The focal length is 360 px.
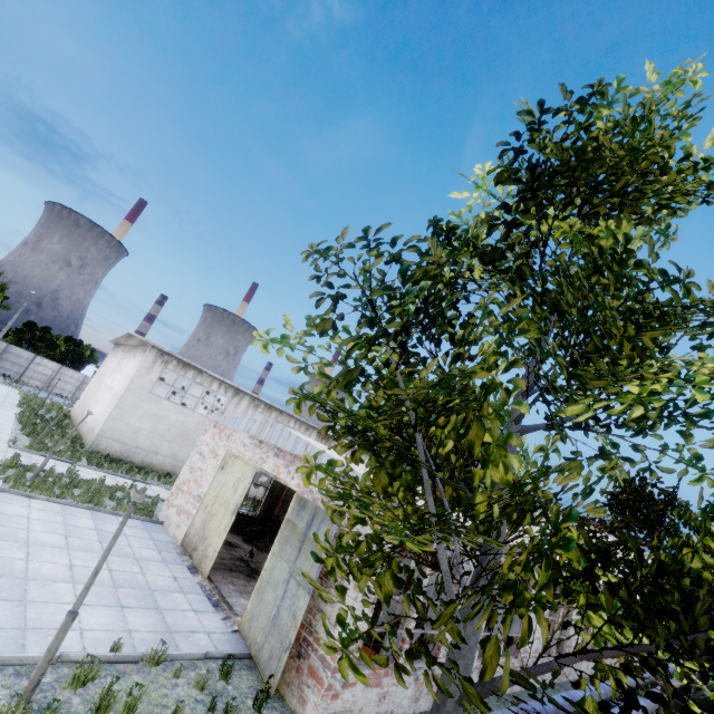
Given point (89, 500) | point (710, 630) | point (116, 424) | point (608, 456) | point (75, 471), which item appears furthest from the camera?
point (116, 424)

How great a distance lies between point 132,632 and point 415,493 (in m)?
9.03

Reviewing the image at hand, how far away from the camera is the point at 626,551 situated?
27.5 ft

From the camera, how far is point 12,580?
8.24 meters

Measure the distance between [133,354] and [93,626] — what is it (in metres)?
24.2

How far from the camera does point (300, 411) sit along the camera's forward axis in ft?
10.2

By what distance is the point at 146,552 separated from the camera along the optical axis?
41.2 ft

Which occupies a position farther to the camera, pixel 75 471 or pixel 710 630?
pixel 75 471

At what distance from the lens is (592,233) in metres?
4.18

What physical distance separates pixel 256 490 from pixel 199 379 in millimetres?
10805

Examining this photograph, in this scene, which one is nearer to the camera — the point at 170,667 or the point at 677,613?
the point at 677,613

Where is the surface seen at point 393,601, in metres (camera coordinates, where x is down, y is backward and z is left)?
(9.38, -13.67, -1.39)

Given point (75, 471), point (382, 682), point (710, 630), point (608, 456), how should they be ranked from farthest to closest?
point (75, 471) → point (382, 682) → point (608, 456) → point (710, 630)

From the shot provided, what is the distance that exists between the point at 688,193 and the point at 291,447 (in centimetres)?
1121

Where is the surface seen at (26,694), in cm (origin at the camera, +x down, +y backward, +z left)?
(521, -551, 511)

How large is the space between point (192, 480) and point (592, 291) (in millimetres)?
17083

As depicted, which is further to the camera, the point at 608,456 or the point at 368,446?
the point at 608,456

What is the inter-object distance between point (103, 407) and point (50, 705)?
2419 centimetres

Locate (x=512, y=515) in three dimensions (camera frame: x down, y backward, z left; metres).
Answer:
(1.44, -3.22, -1.40)

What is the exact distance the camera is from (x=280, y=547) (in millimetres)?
10359

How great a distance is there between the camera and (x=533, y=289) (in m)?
3.85

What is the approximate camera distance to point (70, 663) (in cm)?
668

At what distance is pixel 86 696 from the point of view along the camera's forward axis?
6.14 m
